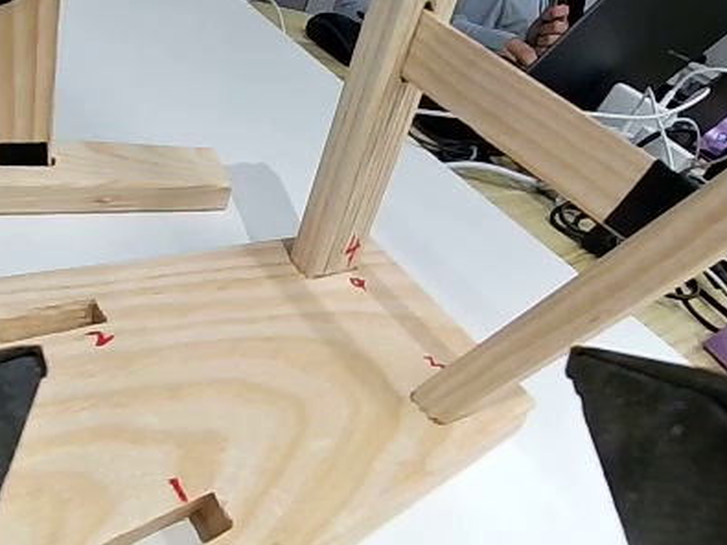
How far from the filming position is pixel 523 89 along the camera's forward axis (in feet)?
0.695

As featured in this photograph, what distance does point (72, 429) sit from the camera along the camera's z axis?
158mm

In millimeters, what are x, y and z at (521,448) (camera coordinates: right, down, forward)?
(78, 88, 279)

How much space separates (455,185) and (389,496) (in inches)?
14.17

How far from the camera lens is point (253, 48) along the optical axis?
56.2cm

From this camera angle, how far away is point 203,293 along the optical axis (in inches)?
8.99

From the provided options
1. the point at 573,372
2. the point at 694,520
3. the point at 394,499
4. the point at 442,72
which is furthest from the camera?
the point at 442,72

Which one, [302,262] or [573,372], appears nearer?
[573,372]

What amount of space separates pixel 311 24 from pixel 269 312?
0.564 metres

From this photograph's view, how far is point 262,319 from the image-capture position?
9.13 inches

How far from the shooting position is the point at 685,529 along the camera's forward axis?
0.226 feet

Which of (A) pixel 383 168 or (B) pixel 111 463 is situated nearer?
(B) pixel 111 463

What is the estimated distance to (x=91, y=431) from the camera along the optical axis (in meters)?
0.160

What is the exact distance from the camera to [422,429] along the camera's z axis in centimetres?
22.2

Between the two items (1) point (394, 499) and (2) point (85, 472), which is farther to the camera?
(1) point (394, 499)

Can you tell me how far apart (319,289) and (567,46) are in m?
0.497

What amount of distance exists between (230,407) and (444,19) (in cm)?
17.9

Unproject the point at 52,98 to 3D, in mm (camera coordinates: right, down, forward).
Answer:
(-137, -77, 242)

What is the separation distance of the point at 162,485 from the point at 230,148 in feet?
0.914

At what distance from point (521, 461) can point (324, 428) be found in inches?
4.70

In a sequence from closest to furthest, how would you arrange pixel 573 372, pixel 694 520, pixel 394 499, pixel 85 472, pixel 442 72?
pixel 694 520 < pixel 573 372 < pixel 85 472 < pixel 394 499 < pixel 442 72

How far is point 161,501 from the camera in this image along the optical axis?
153 mm

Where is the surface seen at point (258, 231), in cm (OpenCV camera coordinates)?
(-6.2, -2.4, 32.9)
